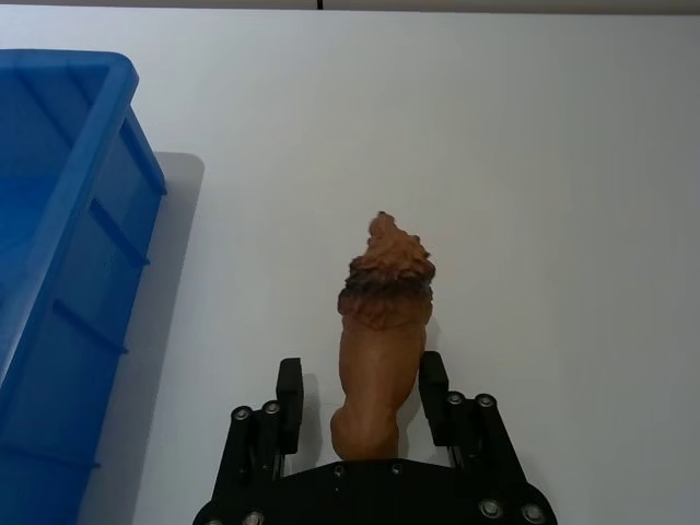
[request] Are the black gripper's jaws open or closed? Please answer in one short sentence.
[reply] The gripper's jaws are open.
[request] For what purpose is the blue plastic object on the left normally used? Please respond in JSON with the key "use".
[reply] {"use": "storing or carrying items"}
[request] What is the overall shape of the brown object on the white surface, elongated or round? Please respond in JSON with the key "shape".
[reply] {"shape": "elongated"}
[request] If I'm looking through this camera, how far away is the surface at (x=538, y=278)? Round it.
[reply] Depth: 0.22 m.
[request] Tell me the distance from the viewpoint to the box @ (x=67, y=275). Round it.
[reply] About 0.15 m.
